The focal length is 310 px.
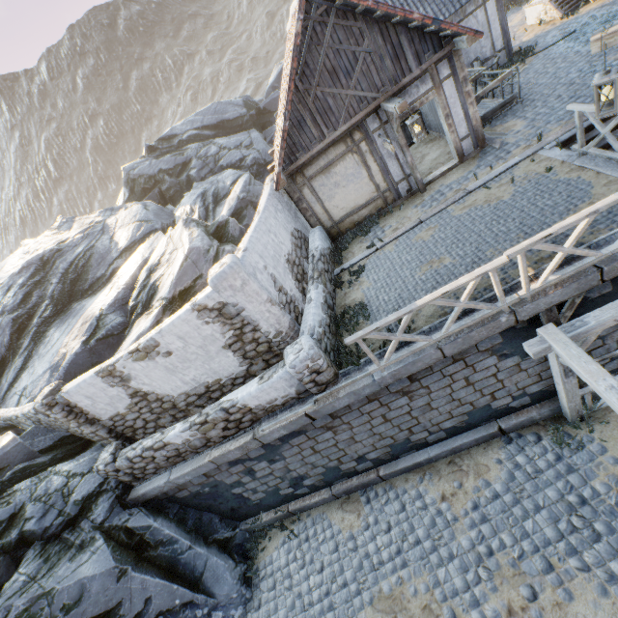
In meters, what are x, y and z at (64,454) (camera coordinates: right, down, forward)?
(-7.35, 4.37, 9.28)

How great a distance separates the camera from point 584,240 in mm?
5656

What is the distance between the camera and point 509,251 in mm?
4961

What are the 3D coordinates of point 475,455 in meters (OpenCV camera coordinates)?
(3.96, 3.48, 7.34)

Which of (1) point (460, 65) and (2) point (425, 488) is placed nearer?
(2) point (425, 488)

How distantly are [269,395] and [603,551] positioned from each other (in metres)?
6.56

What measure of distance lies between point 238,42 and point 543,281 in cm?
8953

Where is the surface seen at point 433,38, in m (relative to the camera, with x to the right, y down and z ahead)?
(3.11, -6.80, 7.75)

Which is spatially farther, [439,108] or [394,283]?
[439,108]

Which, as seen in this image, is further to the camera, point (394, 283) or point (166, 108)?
point (166, 108)

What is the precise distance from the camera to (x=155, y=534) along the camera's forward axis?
26.3 ft

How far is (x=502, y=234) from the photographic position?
6.91m

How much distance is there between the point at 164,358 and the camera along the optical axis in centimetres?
723

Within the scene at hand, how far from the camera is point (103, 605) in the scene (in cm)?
700

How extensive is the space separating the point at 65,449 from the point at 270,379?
7.64 metres

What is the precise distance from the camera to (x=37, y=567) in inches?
278

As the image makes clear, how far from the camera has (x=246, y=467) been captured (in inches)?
320

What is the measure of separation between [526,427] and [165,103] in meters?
93.6

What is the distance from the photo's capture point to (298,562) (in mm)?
8039

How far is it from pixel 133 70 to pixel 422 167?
98438 mm

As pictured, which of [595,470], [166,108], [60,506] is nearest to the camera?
[595,470]

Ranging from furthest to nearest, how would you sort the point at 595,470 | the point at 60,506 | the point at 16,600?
1. the point at 60,506
2. the point at 16,600
3. the point at 595,470

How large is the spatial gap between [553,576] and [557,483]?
1.59m
